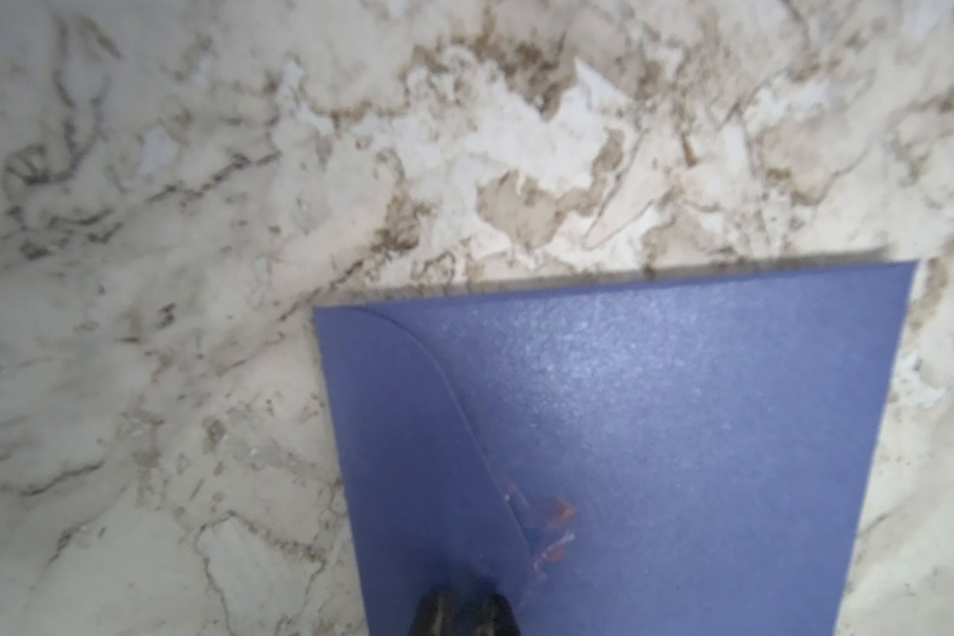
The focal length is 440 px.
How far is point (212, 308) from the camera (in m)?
0.078
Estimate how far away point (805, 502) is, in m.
0.094
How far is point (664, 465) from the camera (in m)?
0.090
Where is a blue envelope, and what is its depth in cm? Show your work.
Location: (605, 452)
Edge pixels: (353, 535), (862, 496)
Apparent span = √((862 - 353)² + (535 - 496)²) = 510 px
True span ≈ 11.0 cm
Distance from the camera = focal length · true span / apparent span = 440 · 11.0 / 510 = 9.5 cm
